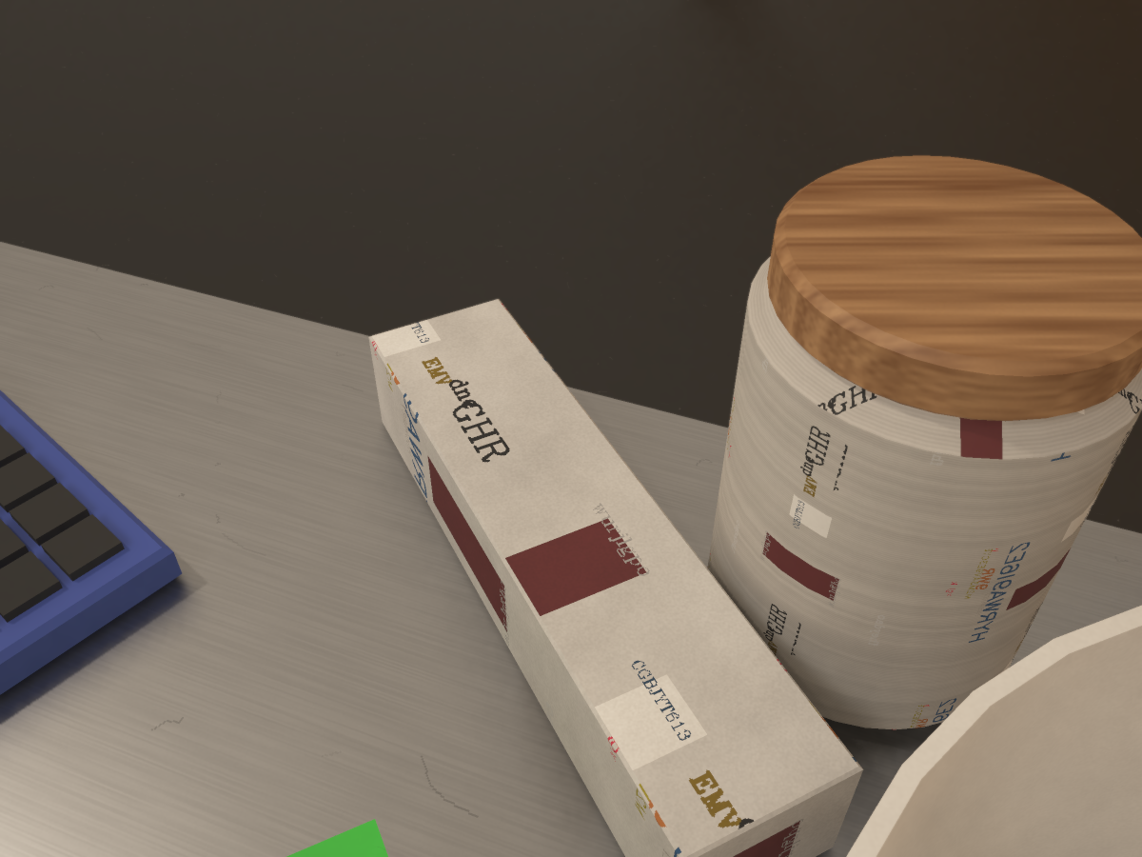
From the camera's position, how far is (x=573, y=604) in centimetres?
25.7

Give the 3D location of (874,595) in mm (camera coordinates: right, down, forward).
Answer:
(68, 38, 235)

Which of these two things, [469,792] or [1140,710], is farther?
[469,792]

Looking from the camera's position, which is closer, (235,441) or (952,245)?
(952,245)

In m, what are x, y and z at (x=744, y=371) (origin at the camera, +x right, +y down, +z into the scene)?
(0.040, -0.013, 0.239)

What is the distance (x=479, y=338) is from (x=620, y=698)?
5.40 inches

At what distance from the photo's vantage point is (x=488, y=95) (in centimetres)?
249.6

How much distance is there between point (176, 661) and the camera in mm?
289

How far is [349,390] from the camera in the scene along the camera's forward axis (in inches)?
14.66

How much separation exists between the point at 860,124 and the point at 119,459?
2.32 m

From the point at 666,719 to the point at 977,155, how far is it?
2.34m

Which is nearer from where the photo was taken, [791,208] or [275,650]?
[791,208]

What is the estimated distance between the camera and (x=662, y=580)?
0.26 m

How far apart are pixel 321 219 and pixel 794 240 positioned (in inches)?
78.26

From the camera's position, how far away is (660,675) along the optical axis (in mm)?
242

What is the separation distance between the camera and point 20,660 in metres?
0.28

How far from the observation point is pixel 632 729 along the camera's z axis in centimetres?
23.2
